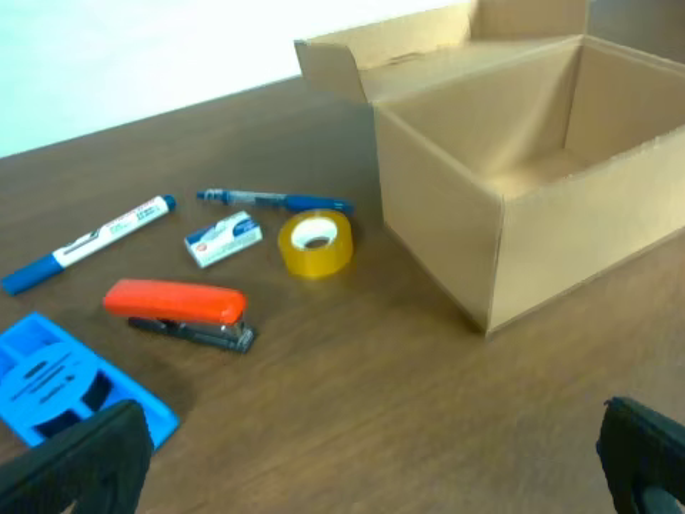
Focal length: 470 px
Estimate how far pixel (420,242) lies from pixel (190,319) in the physical scene.
1: 15.6cm
2: 26.6cm
Answer: 1
What depth does the camera see pixel (190,319) at?
1: 13.8cm
2: 6.7cm
3: 28.1cm
Answer: 3
Which one's further back, pixel (420,242) or pixel (607,384)?
1: pixel (420,242)
2: pixel (607,384)
Answer: 1
